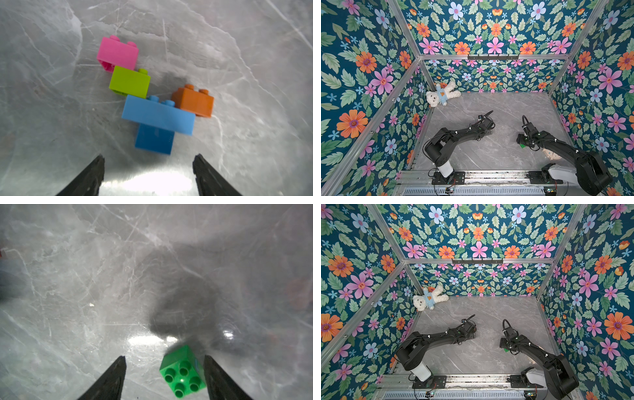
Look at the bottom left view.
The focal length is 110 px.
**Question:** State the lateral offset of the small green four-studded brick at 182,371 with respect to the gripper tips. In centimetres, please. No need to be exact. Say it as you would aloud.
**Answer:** two centimetres to the right

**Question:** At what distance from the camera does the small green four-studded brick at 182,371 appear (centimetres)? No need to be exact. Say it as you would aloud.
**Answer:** ten centimetres

